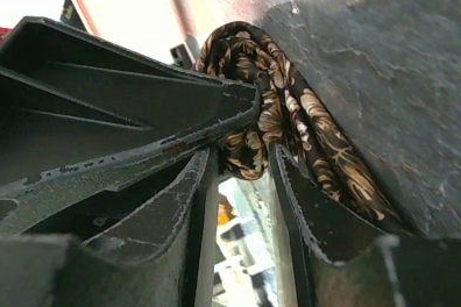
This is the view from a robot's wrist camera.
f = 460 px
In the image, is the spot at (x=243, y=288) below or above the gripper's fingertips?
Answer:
Below.
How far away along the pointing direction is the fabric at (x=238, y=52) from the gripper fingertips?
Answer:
0.033 metres.
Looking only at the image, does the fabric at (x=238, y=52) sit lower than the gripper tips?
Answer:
No.
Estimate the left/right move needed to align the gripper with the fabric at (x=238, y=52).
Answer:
0.002 metres left.
